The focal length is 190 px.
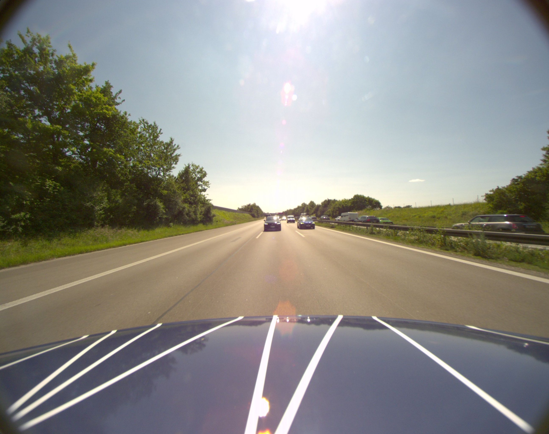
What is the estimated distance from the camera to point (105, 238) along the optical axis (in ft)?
47.2

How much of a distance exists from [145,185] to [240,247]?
19.9 meters

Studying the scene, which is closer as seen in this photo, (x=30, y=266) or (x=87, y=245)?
(x=30, y=266)

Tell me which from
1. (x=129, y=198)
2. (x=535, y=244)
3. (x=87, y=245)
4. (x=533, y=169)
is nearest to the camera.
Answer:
(x=535, y=244)

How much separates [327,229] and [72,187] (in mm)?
22094

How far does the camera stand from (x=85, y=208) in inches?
556

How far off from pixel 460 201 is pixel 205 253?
47.7 metres

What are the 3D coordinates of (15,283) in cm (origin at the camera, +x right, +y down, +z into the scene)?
(-746, 185, 553)

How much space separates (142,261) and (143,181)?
64.0ft

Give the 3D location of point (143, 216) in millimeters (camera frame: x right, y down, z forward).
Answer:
(-14043, -325, 20499)

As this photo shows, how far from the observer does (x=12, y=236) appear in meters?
10.2

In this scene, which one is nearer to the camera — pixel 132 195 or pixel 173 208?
pixel 132 195

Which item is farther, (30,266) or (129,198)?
(129,198)

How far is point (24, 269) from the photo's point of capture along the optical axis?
7.38 meters

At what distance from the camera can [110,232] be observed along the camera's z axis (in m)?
15.5

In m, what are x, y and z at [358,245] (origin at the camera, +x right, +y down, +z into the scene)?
(4.46, 1.39, 10.33)

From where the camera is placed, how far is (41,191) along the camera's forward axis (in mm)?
11667

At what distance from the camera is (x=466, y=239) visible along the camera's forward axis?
7849 mm

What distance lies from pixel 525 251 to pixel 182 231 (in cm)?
2440

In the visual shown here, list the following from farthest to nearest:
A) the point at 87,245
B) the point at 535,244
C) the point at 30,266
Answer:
1. the point at 87,245
2. the point at 30,266
3. the point at 535,244

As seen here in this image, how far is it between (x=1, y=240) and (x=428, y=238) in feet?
70.9

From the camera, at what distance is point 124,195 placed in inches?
754

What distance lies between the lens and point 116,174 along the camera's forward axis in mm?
16606
